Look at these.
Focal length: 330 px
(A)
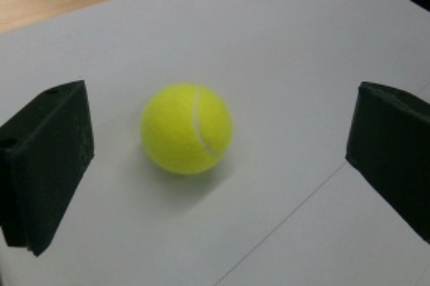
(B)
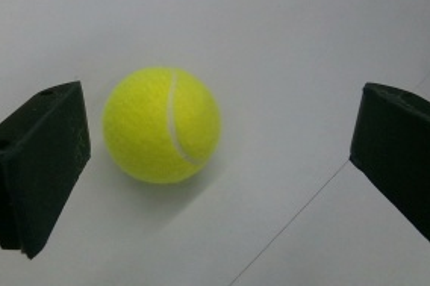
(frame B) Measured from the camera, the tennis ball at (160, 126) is 6.3 inches away.
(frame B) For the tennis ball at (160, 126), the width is 2.4 inches.
